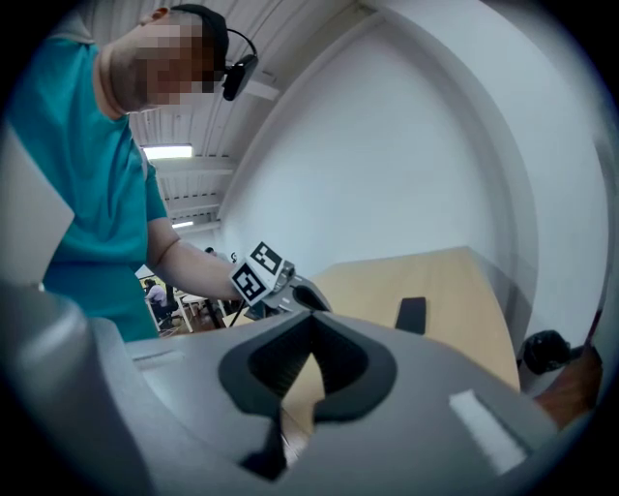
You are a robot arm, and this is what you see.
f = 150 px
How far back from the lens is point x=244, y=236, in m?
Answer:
2.859m
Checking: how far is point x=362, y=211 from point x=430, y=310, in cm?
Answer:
84.0cm
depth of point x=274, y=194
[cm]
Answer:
176.6cm
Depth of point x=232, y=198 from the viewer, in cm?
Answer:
291.3cm
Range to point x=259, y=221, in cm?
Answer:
221.3cm
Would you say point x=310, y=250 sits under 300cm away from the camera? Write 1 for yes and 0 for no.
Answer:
1
